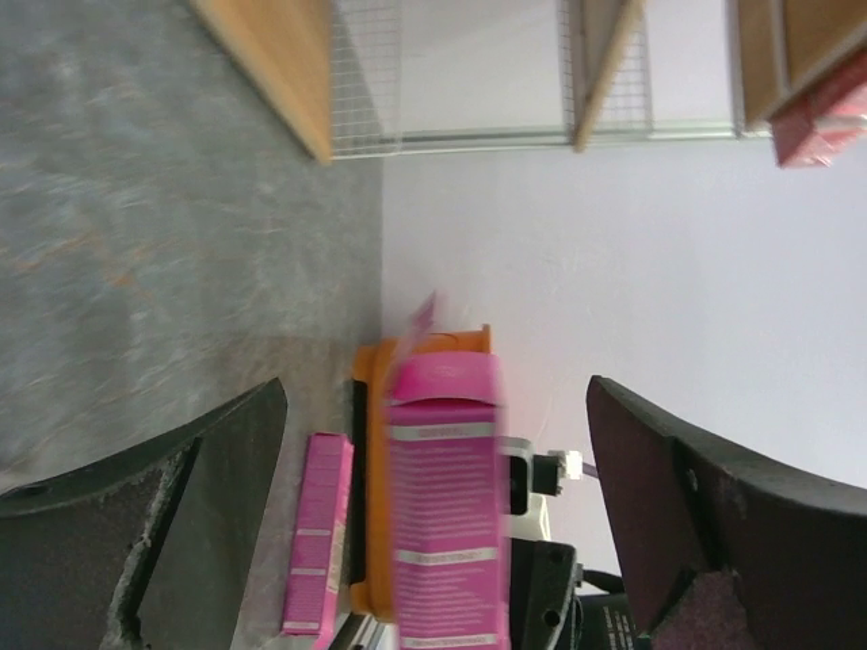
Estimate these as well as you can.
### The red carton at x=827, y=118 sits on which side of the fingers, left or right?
My answer: right.

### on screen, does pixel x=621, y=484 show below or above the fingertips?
Pixel x=621, y=484 appears below the fingertips in the image.

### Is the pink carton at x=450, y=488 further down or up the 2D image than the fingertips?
In the 2D image, the pink carton at x=450, y=488 appears further down.

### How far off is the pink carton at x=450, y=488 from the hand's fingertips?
My estimate: 2.6cm.

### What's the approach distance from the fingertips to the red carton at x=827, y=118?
About 29.4cm.

